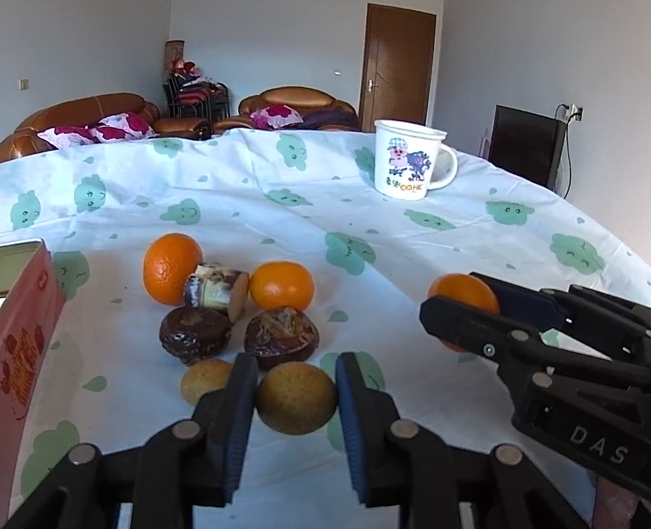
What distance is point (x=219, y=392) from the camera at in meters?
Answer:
0.093 m
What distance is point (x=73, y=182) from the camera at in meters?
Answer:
0.344 m
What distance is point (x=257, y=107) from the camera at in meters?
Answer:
3.728 m
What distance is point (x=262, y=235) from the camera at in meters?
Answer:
0.318 m
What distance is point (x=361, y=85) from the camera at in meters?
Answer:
4.028 m
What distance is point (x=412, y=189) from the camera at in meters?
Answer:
0.458 m
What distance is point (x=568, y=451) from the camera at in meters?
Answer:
0.071 m
